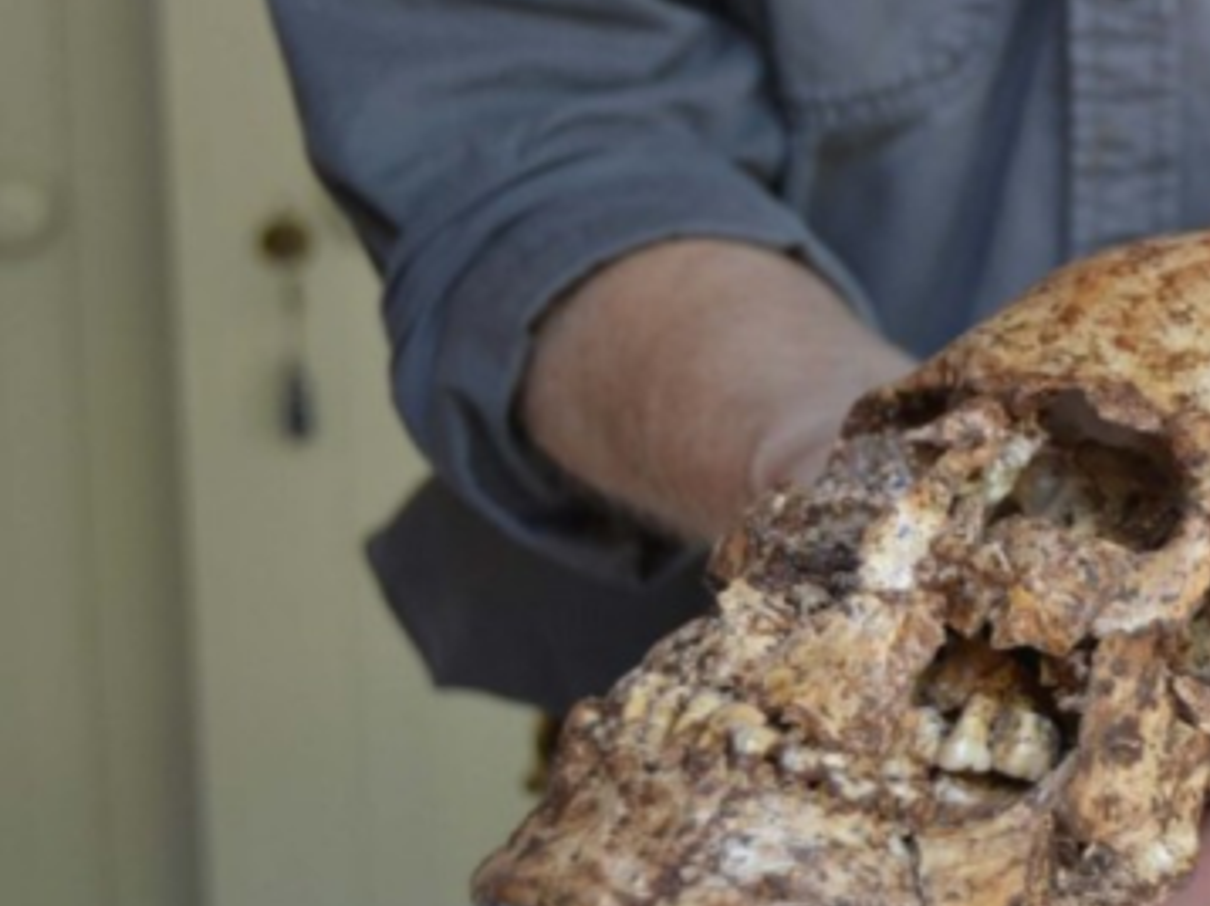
Q: how far apart the shirt cuff @ (501, 316) and the brown fossil fragment @ (1167, 654)
[m] Digits only.
A: 0.229
Q: distance from camera to the spot at (910, 589), in m? Digits only.
A: 0.807
Q: Which is the more distant of the brown fossil fragment @ (1167, 654) and the shirt cuff @ (501, 316)?
A: shirt cuff
Q: What depth does the camera see the spot at (1188, 268) at, in m? Digits only.
A: 0.845
Q: how far away is the spot at (785, 69) from the camera in this shot
[m] Digits only.
A: 1.048
Q: what depth is the spot at (633, 272) at
[m] Digits only.
A: 0.984
